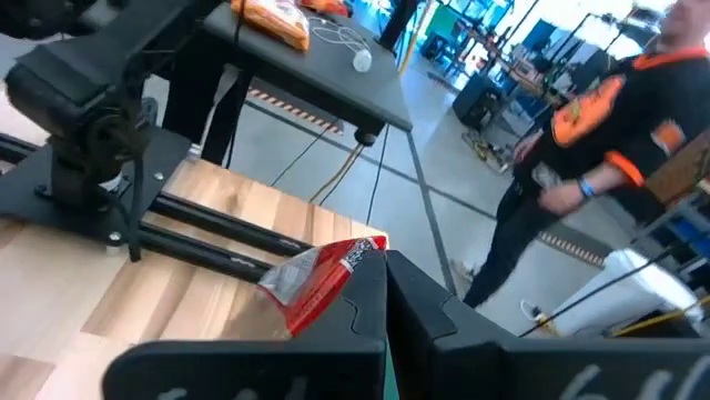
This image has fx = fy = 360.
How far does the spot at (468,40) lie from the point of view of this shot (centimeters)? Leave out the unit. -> 489.1
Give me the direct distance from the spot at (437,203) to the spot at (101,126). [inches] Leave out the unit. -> 100.6
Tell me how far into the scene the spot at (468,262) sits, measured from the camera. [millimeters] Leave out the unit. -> 2326
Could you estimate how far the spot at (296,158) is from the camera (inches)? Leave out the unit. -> 87.9
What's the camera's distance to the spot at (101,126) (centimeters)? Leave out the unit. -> 30.2
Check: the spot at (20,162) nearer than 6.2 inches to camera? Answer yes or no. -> no
